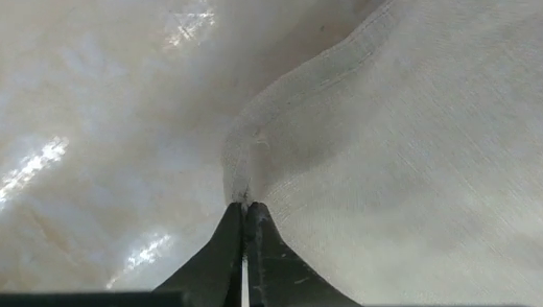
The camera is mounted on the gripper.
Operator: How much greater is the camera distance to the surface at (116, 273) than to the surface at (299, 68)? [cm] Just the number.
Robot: 4.8
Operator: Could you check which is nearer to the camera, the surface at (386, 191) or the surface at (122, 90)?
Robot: surface at (122, 90)
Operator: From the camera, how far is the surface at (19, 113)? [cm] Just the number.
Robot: 15.6
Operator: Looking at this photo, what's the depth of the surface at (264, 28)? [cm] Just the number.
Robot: 13.9
